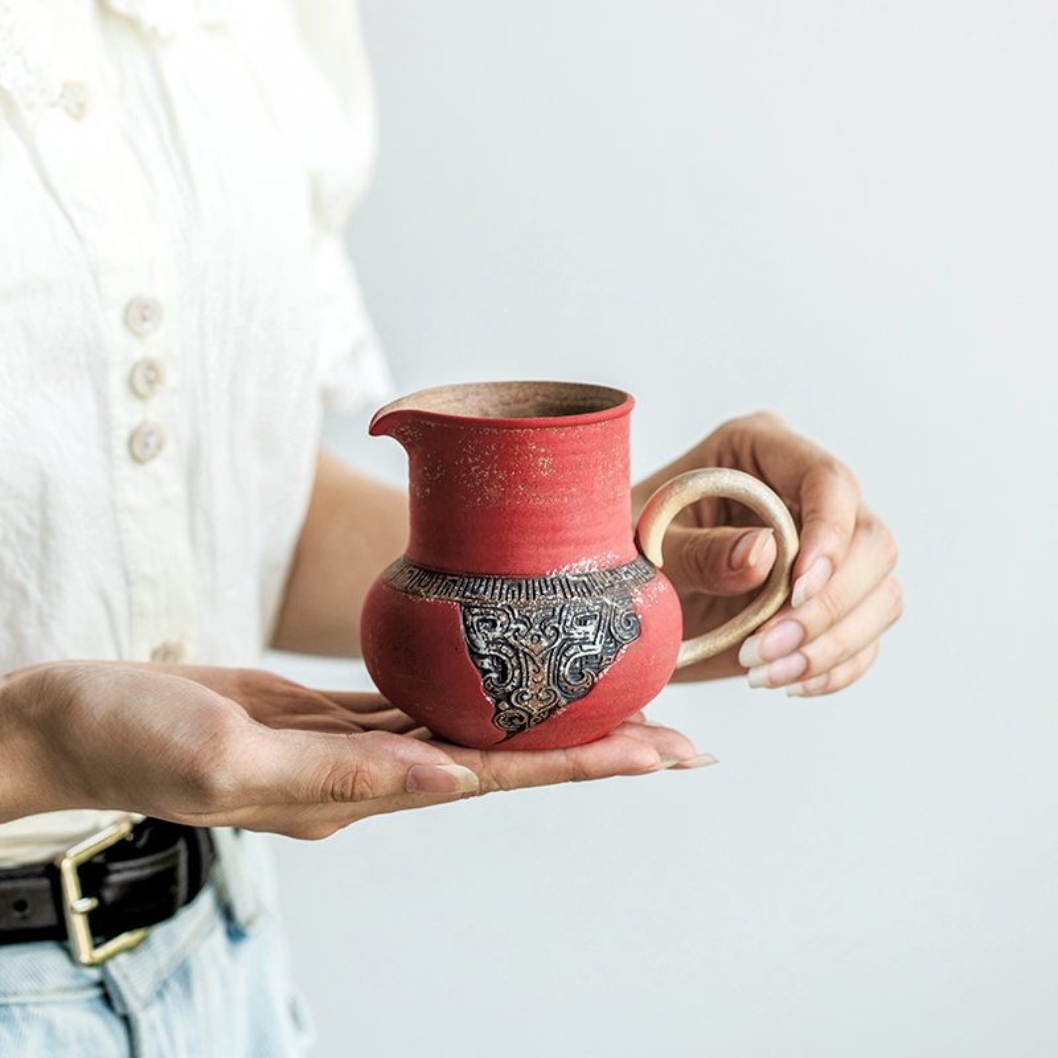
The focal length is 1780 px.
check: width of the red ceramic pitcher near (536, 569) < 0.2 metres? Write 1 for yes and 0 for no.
1
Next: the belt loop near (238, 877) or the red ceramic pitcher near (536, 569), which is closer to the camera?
The red ceramic pitcher.
